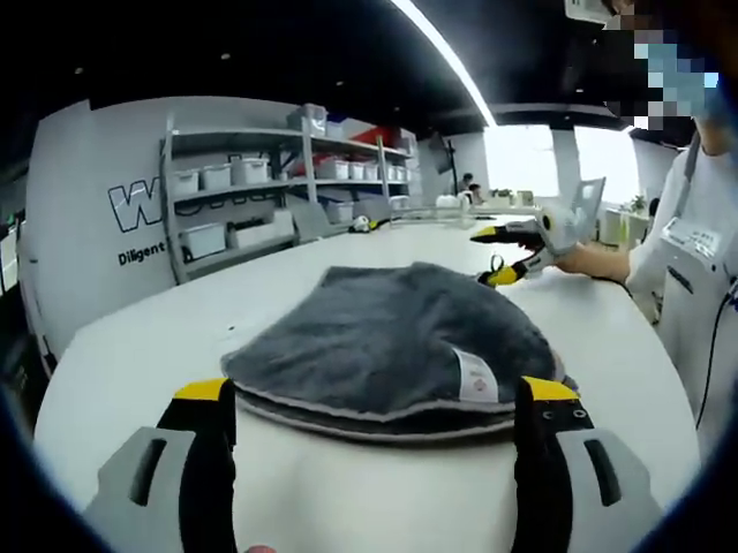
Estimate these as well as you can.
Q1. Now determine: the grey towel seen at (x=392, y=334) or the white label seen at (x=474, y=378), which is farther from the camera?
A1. The grey towel

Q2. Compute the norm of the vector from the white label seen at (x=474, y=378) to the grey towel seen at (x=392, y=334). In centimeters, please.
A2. 12.5 cm

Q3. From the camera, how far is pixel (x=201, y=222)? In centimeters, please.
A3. 204.7 cm

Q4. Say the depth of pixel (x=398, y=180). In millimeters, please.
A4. 4205 mm

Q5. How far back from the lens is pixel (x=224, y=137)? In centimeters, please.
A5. 174.2 cm

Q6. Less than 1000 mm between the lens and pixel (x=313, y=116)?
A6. Nope

